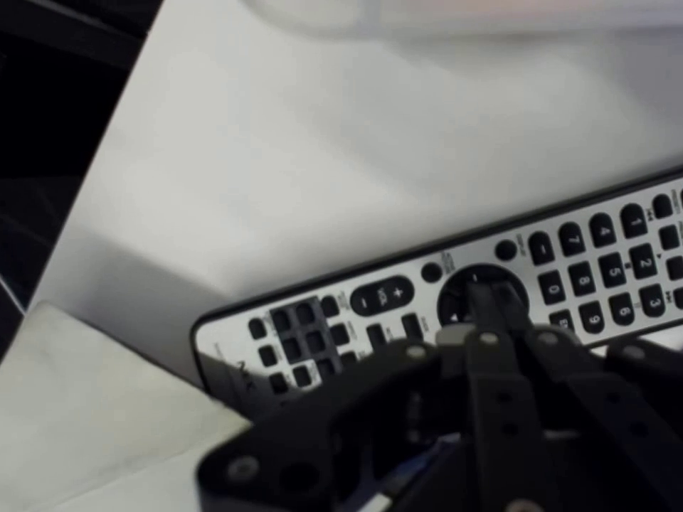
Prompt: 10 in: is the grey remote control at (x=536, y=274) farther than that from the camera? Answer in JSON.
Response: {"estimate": false}

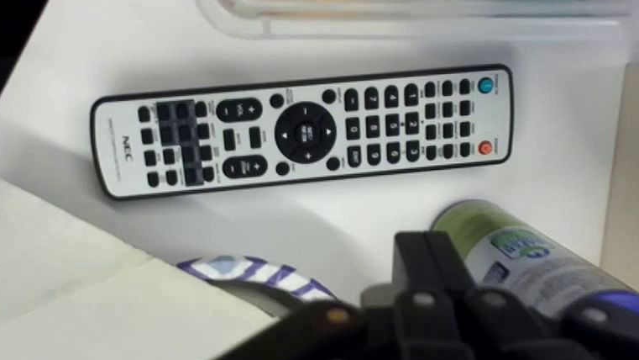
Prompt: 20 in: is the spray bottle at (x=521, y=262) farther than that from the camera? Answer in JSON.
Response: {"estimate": false}

